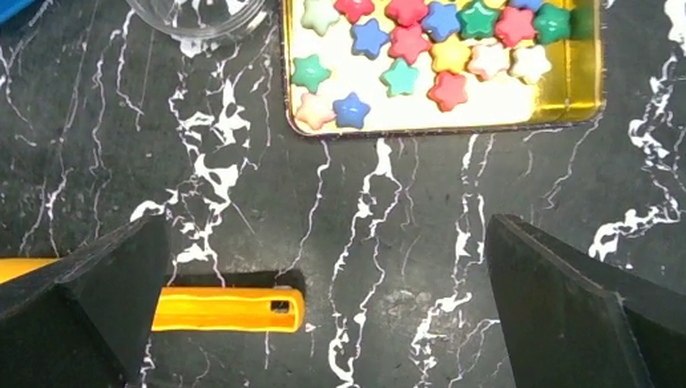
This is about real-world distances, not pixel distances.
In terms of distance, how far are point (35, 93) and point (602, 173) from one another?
35.6 centimetres

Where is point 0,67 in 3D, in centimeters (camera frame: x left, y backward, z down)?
(20.9, -34.1, -7.7)

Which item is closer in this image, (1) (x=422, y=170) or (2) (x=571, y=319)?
(2) (x=571, y=319)

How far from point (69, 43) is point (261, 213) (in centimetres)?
15.6

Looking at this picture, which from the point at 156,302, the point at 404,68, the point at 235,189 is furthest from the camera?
the point at 235,189

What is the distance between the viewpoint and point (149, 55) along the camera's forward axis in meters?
0.34

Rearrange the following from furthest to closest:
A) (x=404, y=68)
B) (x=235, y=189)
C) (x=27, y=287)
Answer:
(x=235, y=189)
(x=404, y=68)
(x=27, y=287)

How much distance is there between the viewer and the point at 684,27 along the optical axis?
0.35m

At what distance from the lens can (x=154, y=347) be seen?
1.211ft

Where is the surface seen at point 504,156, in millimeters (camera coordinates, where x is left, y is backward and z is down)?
(-101, -361, -24)

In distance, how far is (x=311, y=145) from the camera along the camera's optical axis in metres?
0.35

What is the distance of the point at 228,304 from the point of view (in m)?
0.34

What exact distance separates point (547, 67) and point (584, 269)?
265 mm

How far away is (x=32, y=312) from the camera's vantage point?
85mm

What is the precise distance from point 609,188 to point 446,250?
0.11m

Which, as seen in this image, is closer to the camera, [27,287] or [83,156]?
[27,287]

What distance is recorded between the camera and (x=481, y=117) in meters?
0.35

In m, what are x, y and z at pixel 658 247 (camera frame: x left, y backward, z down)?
(-0.202, -0.373, 0.034)

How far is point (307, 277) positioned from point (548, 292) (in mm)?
267

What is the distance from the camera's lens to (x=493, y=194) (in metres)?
0.36

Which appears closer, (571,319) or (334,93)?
(571,319)

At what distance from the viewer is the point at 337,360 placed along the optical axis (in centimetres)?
37.5

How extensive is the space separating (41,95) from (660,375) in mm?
361
